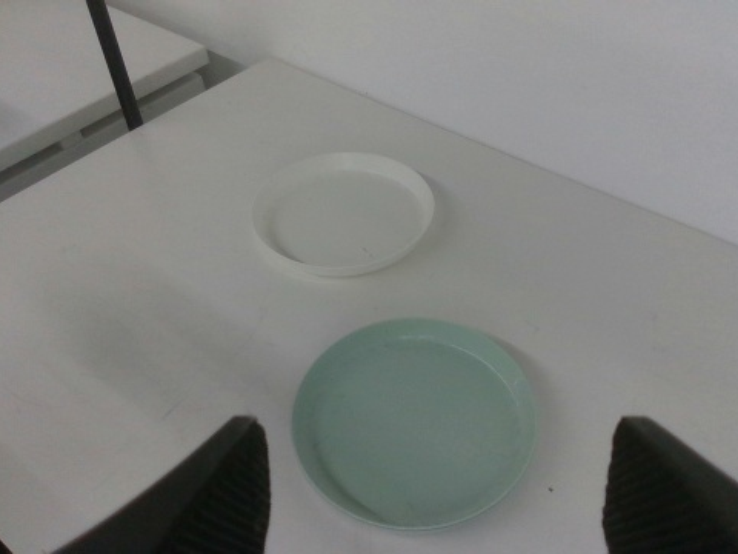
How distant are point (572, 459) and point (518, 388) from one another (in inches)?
2.59

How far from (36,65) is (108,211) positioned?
348 millimetres

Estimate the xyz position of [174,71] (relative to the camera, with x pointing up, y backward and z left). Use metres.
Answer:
(0.287, -0.989, 0.272)

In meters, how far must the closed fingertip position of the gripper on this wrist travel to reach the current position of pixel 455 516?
0.379

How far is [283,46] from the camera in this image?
36.66 inches

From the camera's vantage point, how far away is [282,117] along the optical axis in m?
0.849

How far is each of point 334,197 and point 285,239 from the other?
76 mm

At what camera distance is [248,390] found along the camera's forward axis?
0.565m

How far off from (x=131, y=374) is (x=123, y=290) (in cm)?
10.5

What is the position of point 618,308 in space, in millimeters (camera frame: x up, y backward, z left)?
(-28, -601, -219)

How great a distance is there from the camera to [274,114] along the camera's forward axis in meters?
0.856

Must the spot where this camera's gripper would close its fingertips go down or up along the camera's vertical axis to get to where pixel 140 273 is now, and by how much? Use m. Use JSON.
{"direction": "up", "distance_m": 0.036}

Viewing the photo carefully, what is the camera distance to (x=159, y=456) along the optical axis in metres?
0.527

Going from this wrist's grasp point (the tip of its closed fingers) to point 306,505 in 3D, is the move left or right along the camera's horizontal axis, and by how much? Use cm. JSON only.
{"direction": "left", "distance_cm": 5.5}

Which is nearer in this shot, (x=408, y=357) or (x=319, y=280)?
(x=408, y=357)

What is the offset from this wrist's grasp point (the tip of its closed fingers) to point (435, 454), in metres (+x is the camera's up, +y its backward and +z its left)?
(-0.098, -0.391, -0.038)

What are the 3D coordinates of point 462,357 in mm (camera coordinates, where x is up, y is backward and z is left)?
(-67, -572, -77)

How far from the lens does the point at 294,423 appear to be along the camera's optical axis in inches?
20.44

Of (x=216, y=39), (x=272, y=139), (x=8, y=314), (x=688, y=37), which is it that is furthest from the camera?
(x=216, y=39)

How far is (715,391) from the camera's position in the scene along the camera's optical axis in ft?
1.763

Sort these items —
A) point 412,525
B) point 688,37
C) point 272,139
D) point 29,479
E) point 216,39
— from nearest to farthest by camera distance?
point 412,525 < point 29,479 < point 688,37 < point 272,139 < point 216,39

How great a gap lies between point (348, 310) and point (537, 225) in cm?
21.1

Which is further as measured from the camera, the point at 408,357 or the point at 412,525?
the point at 408,357

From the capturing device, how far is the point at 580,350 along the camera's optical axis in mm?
573

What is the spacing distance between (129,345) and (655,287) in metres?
0.466

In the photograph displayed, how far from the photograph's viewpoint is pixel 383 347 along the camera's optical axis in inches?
23.02

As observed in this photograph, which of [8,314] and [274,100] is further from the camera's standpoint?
[274,100]
